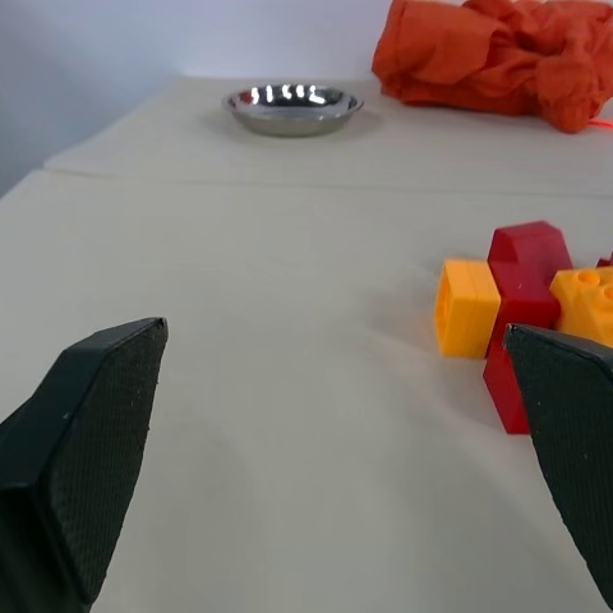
- Can u tell how long the block @ (469, 300) is
1: 1.7 cm
2: 6.7 cm
3: 2.7 cm
4: 4.2 cm
- 4: 4.2 cm
